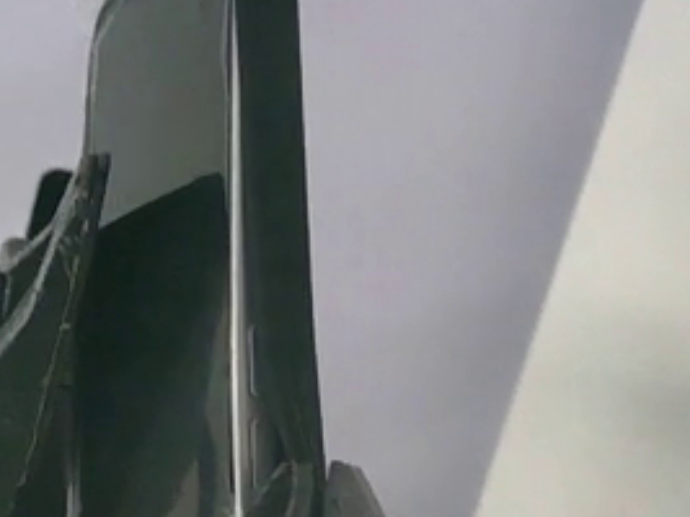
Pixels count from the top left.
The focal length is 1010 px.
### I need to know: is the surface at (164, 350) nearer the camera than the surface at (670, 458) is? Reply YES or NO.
YES

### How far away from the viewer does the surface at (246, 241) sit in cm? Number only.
15.7

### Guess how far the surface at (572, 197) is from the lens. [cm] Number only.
74.3

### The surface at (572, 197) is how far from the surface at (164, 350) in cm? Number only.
60.3

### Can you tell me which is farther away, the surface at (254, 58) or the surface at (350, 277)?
surface at (350, 277)

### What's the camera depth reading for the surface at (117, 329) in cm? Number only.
19.0

